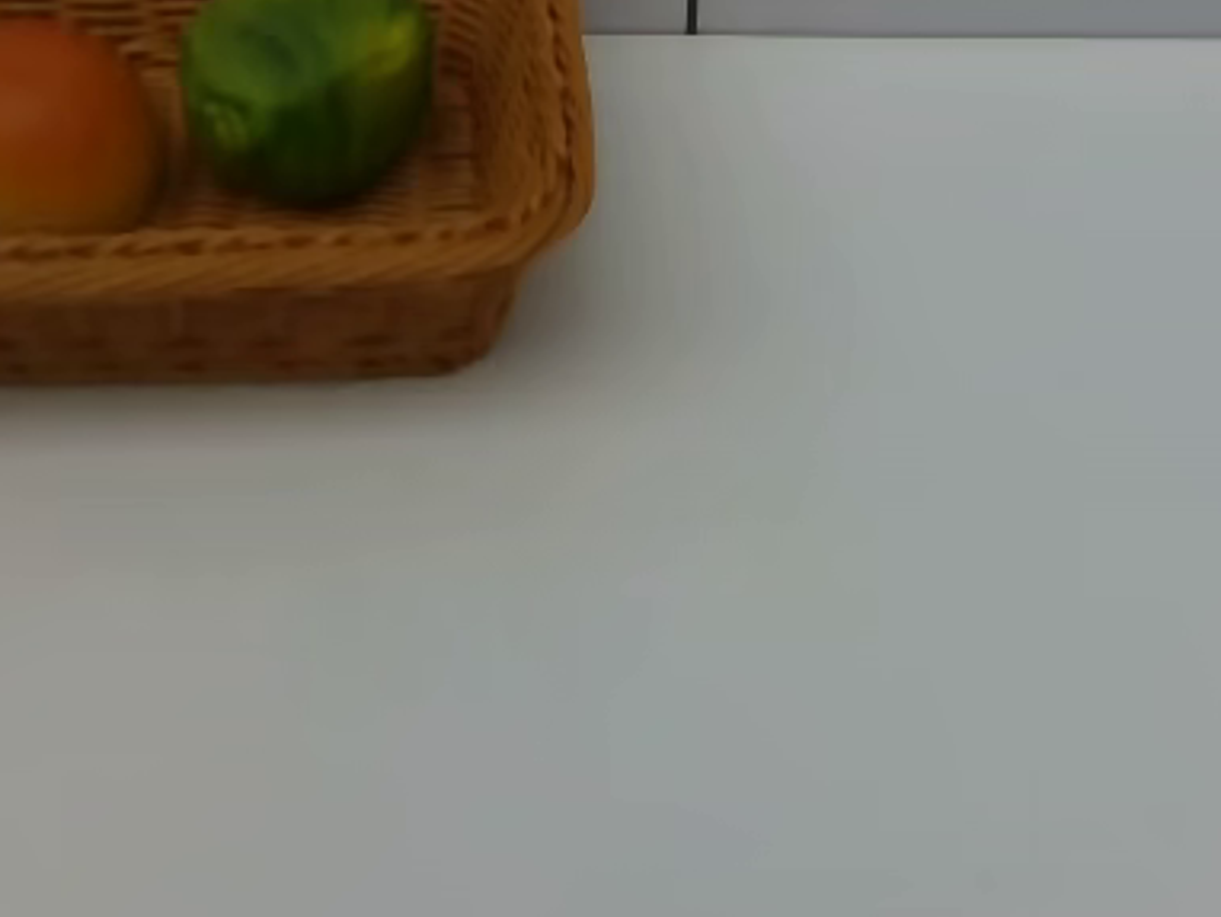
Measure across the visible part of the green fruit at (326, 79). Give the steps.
Actual size ≈ 6.6 cm
Opposite edges: (183, 79), (429, 79)
Apparent size = 429 − 183 = 246 px
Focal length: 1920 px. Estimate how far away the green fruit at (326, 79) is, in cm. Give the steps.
Depth = focal length × actual size / apparent size = 1920 × 6.6 / 246 = 51.5 cm
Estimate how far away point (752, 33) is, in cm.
64.1
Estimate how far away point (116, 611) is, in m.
0.477
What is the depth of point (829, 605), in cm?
48.4
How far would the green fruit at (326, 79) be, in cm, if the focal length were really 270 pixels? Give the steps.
Depth = focal length × actual size / apparent size = 270 × 6.6 / 246 = 7.2 cm
